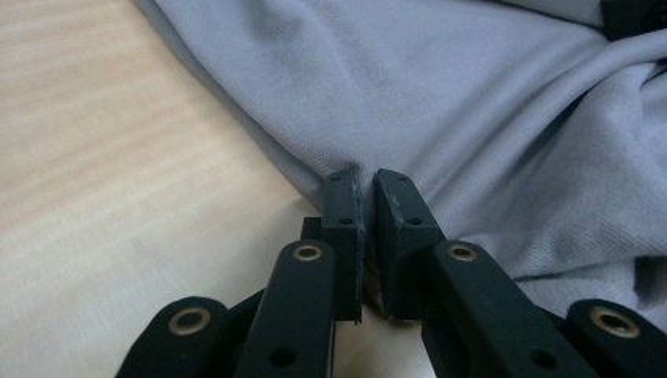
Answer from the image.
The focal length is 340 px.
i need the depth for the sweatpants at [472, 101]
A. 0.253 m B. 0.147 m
B. 0.147 m
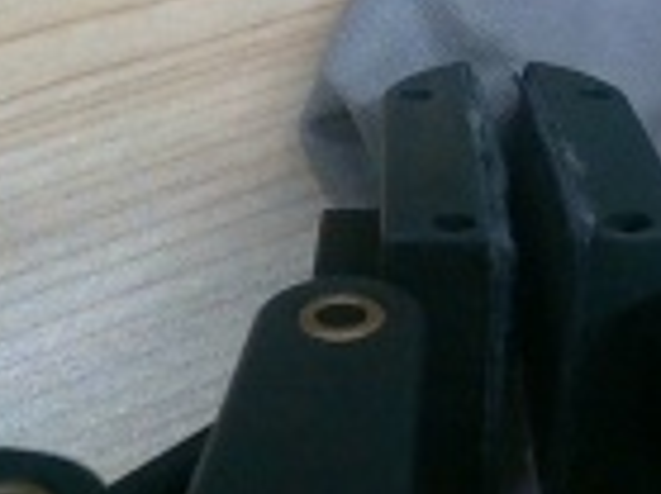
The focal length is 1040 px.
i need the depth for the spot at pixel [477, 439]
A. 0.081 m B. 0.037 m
A. 0.081 m
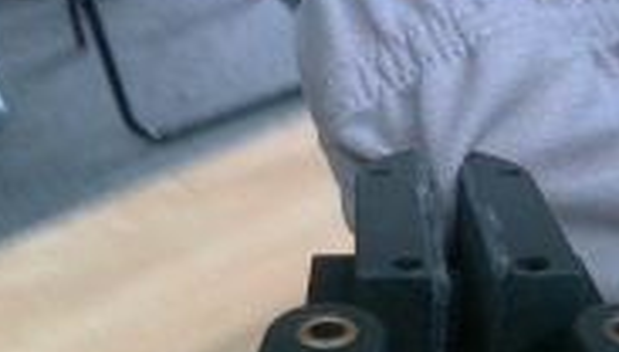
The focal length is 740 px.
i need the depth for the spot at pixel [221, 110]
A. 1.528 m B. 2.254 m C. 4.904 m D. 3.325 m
A. 1.528 m
